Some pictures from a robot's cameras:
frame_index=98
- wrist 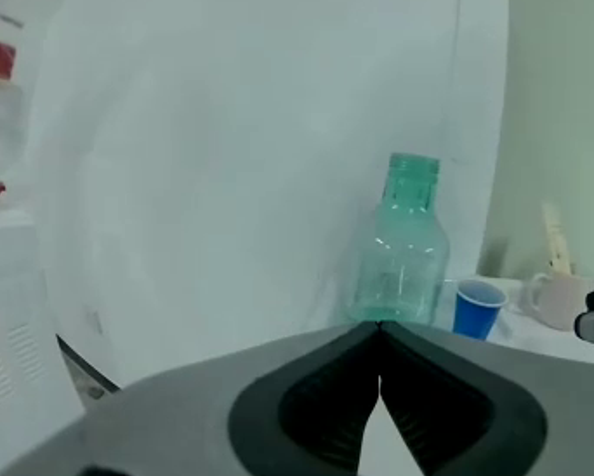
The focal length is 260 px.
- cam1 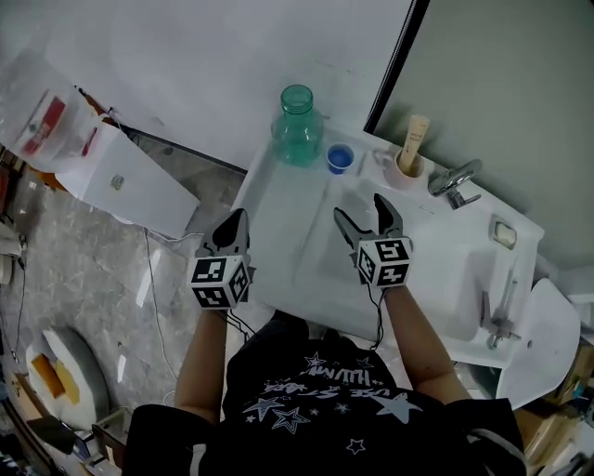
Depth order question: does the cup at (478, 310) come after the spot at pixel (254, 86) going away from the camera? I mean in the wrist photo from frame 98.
no

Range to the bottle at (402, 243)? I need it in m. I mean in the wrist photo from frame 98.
The camera sees the bottle at (402, 243) at a depth of 0.289 meters.

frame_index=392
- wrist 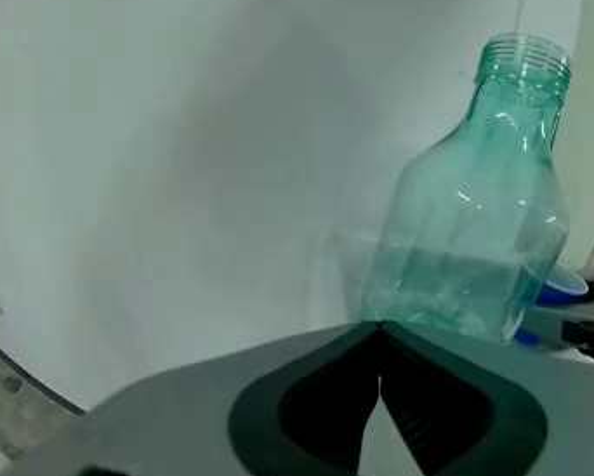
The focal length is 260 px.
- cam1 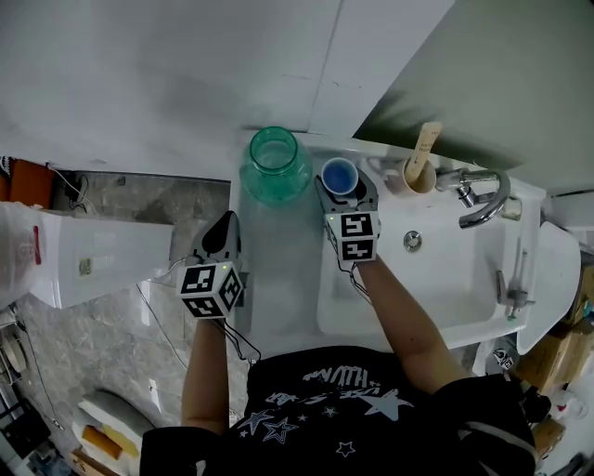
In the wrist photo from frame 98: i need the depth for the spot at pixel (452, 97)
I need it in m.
The spot at pixel (452, 97) has a depth from the camera of 0.332 meters.

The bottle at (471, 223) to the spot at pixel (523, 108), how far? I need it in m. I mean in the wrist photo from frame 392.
Between the bottle at (471, 223) and the spot at pixel (523, 108), the distance is 0.079 meters.

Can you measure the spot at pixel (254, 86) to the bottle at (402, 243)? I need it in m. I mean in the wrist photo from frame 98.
The vector from the spot at pixel (254, 86) to the bottle at (402, 243) has a length of 0.403 meters.

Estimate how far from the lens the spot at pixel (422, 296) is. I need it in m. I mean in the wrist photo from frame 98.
Looking through the camera, the spot at pixel (422, 296) is about 0.309 meters away.

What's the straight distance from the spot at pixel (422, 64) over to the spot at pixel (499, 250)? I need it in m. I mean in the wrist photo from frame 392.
From the spot at pixel (422, 64) to the spot at pixel (499, 250) it is 0.201 meters.

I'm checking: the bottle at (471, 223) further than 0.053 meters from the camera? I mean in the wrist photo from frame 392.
yes

